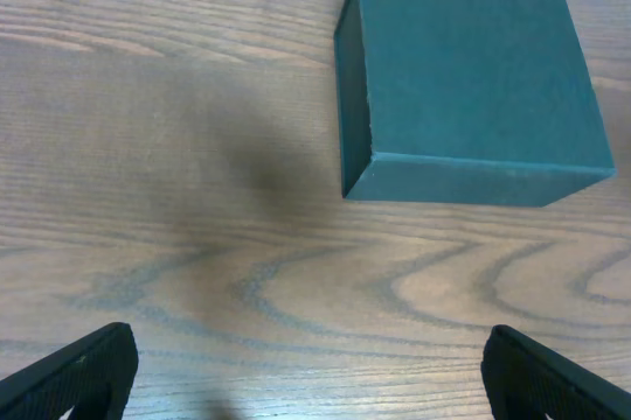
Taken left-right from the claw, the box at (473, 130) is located 125 mm to the right.
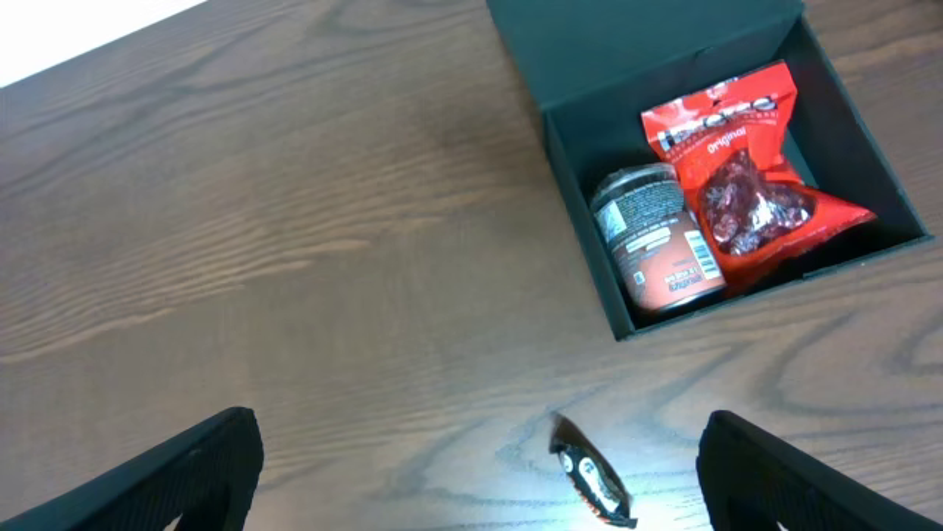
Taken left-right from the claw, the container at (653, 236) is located 128 mm to the right.
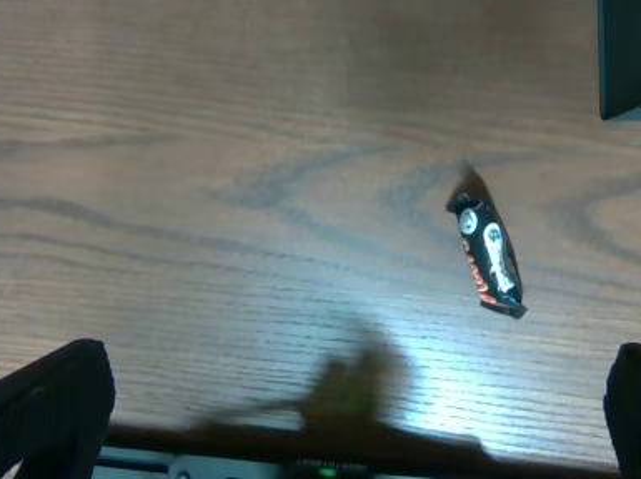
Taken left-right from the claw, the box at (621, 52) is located 159 mm to the right.
